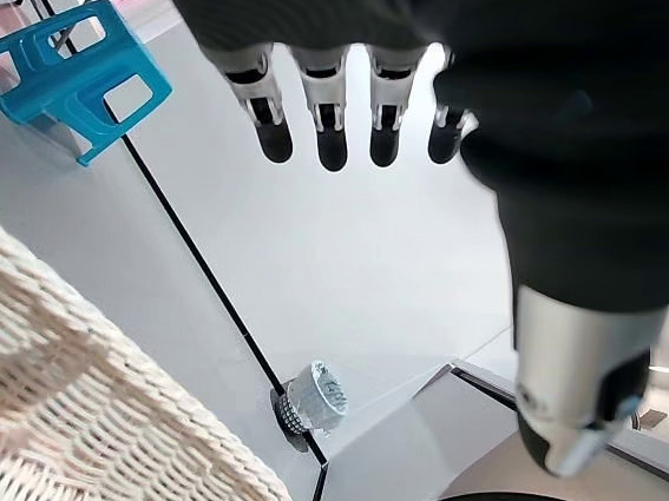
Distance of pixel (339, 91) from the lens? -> I'd say 0.15 meters.
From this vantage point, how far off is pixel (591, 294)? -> About 0.07 meters from the camera.
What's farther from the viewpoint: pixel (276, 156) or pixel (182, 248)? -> Pixel (182, 248) is farther.
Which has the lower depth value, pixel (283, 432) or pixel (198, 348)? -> It looks like pixel (198, 348) is nearer.
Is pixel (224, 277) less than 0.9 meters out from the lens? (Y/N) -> N
